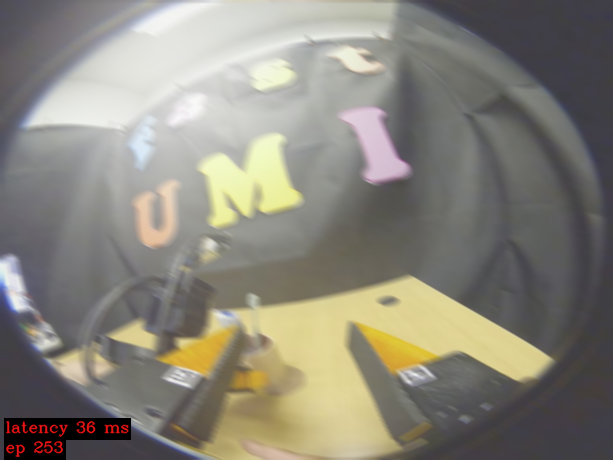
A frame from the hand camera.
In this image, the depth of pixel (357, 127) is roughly 58.2 cm.
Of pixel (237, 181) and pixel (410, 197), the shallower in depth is pixel (410, 197).
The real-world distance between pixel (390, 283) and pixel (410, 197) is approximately 32.7 cm.
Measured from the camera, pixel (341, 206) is 62.5 cm away.
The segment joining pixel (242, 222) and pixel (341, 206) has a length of 34.3 cm.
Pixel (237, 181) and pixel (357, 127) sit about 47.1 cm from each other.
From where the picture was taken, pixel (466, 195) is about 54.2 cm away.
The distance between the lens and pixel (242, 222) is 69.1 cm.
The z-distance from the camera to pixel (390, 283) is 63.6 cm.
